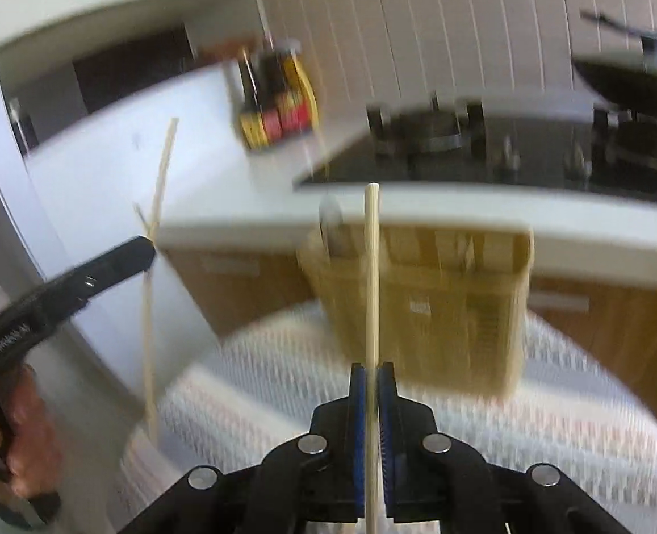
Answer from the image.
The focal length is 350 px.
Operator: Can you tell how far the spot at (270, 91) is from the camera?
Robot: About 32.1 in
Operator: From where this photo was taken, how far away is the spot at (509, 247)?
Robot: About 9.8 in
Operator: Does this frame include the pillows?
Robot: No
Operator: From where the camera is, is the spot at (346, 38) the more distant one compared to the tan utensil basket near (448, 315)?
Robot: Yes
